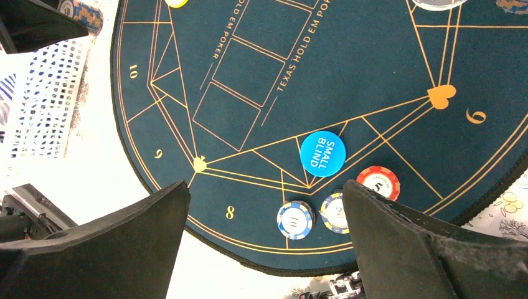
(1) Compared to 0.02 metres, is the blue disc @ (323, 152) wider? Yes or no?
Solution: Yes.
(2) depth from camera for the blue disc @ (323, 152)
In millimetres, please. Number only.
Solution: 292
